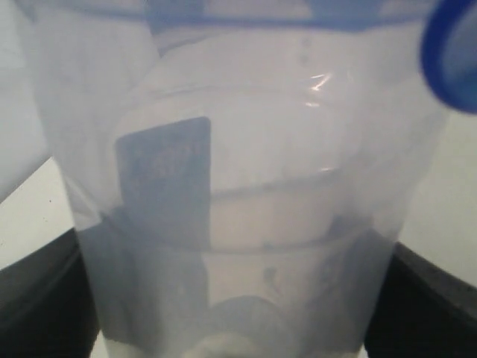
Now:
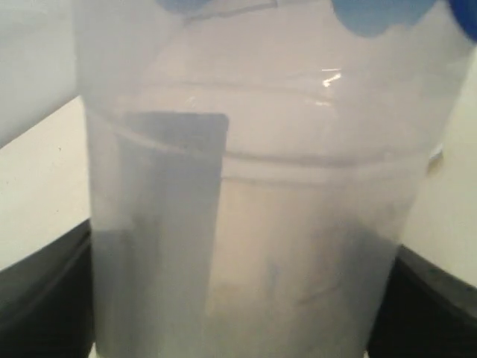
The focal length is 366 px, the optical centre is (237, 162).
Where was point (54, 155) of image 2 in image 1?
[46, 206]
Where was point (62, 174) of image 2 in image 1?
[55, 223]
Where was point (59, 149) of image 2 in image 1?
[51, 199]
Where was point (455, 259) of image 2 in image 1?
[444, 253]
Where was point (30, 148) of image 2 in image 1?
[24, 201]
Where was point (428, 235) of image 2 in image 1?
[416, 231]
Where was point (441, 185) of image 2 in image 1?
[424, 177]
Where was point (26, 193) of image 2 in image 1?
[21, 249]
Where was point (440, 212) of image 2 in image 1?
[426, 206]
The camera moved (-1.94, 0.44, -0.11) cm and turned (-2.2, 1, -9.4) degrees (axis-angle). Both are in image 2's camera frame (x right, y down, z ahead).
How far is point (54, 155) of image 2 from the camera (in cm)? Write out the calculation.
In image 1: (46, 206)
Lens distortion: small
Corrected for the turn = (46, 206) rotated by (2.2, -1, 9.4) degrees = (35, 160)
Disparity in x = 35 - 54 = -19 px
Pixels from centre = 35 - 237 = -202 px
Depth = (focal length * move right - pixels from centre * move ahead) / disparity = (366 * (-1.94) - (-202) * (-0.11)) / (-19) = (-710.04 - 22.22) / (-19) = -732.26 / (-19) = 38.5 cm
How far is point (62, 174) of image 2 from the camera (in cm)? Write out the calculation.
In image 1: (55, 223)
Lens distortion: small
Corrected for the turn = (55, 223) rotated by (2.2, -1, 9.4) degrees = (41, 178)
Disparity in x = 41 - 62 = -21 px
Pixels from centre = 41 - 237 = -196 px
Depth = (focal length * move right - pixels from centre * move ahead) / disparity = (366 * (-1.94) - (-196) * (-0.11)) / (-21) = (-710.04 - 21.56) / (-21) = -731.6 / (-21) = 34.8 cm
